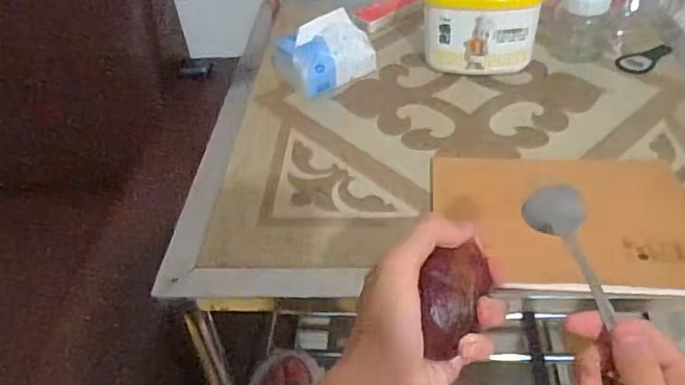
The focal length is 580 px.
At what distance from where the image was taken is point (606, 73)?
2.585 ft

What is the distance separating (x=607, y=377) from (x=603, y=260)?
22.7cm

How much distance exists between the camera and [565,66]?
80.7cm

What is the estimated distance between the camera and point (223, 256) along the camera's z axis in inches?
23.09

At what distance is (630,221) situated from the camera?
22.55 inches

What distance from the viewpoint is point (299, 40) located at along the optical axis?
0.776m

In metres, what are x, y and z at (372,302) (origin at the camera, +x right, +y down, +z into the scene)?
(0.017, 0.064, 0.341)

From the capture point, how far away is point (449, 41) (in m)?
0.765

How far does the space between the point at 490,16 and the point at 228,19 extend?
0.528 m

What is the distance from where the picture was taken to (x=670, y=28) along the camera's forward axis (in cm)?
85.8

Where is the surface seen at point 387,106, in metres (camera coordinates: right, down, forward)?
(0.060, -0.114, 0.765)

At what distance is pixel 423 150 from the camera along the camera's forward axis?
69.2 centimetres

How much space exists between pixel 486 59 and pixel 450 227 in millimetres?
475

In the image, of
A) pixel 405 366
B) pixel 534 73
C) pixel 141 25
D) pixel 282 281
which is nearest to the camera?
pixel 405 366

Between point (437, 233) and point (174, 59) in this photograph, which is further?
point (174, 59)

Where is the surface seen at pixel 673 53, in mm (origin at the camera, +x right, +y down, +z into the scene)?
(466, -196, 814)

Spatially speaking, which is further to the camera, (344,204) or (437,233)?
(344,204)

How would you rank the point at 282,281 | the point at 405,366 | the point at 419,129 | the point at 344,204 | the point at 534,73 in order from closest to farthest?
the point at 405,366, the point at 282,281, the point at 344,204, the point at 419,129, the point at 534,73

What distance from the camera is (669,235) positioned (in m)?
0.558

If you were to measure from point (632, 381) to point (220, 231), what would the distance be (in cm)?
40.9

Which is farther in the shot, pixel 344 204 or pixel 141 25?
pixel 141 25

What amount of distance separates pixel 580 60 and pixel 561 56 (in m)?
0.026

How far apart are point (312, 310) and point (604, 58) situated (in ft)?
1.839
